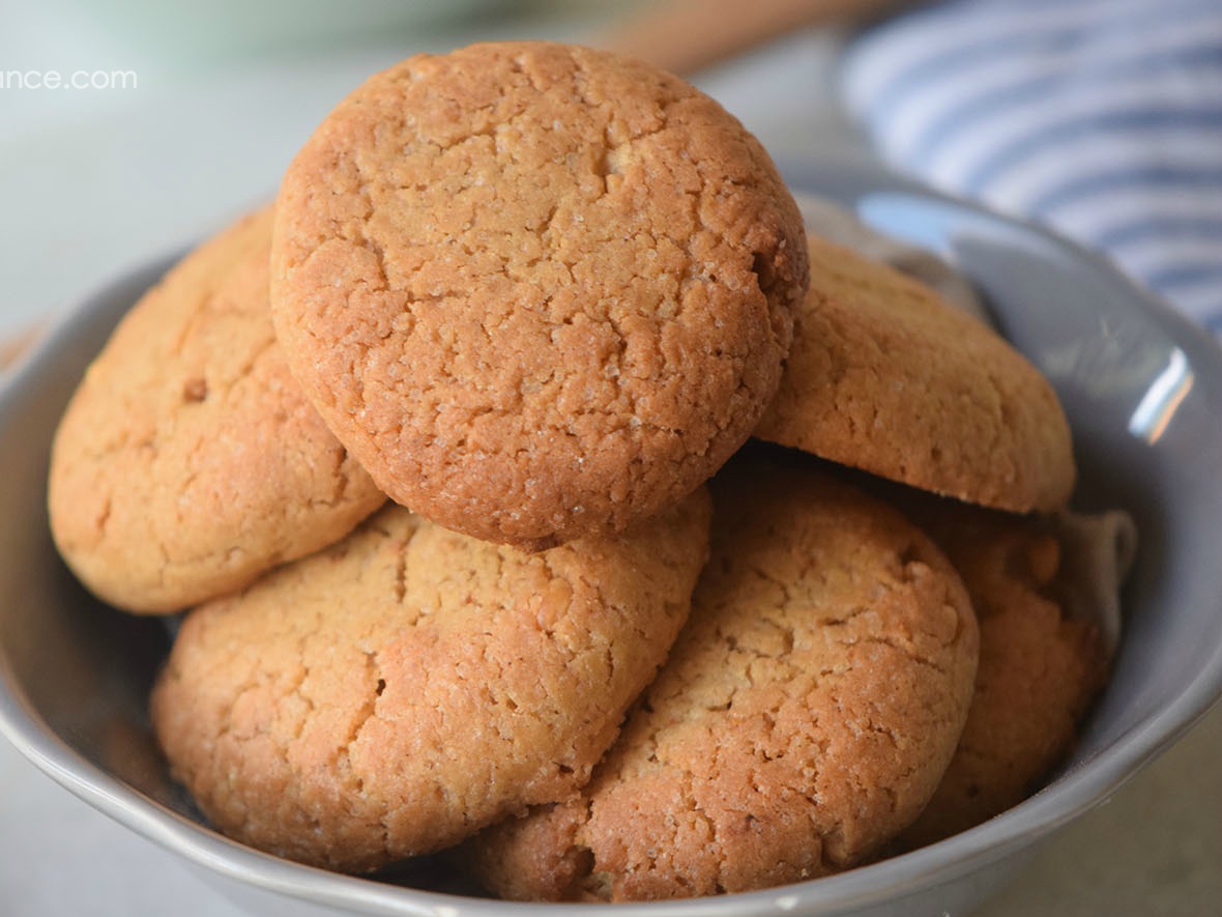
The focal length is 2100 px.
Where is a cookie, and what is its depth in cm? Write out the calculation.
Location: (417, 682)
Opposite edges: (171, 762), (688, 594)
Size in pixels = √((688 − 171)² + (762 − 594)²) = 544 px
Actual size ≈ 6.5 cm
Depth = focal length × actual size ÷ size in pixels = 2100 × 6.5 ÷ 544 = 25.1 cm
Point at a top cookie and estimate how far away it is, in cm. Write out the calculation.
Location: (534, 286)
Opposite edges: (278, 230), (786, 338)
Size in pixels = √((786 − 278)² + (338 − 230)²) = 519 px
Actual size ≈ 5.9 cm
Depth = focal length × actual size ÷ size in pixels = 2100 × 5.9 ÷ 519 = 23.9 cm
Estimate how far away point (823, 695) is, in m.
0.247
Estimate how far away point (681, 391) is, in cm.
23.4
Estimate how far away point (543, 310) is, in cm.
23.7
